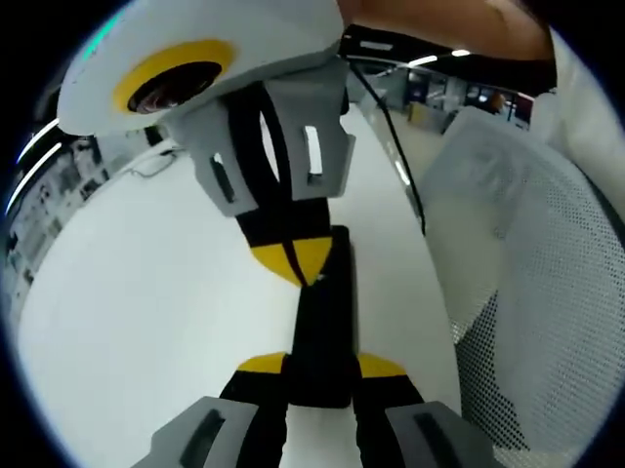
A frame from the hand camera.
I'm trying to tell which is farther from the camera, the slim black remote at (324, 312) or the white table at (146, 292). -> The white table.
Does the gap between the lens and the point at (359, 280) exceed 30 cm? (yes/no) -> No.
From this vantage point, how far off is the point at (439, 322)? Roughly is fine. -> 14 cm.
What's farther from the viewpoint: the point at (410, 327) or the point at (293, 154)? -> The point at (410, 327).
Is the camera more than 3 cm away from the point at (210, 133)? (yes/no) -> Yes.
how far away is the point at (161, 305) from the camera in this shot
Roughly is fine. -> 15 cm.
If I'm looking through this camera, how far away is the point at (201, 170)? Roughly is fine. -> 8 cm.
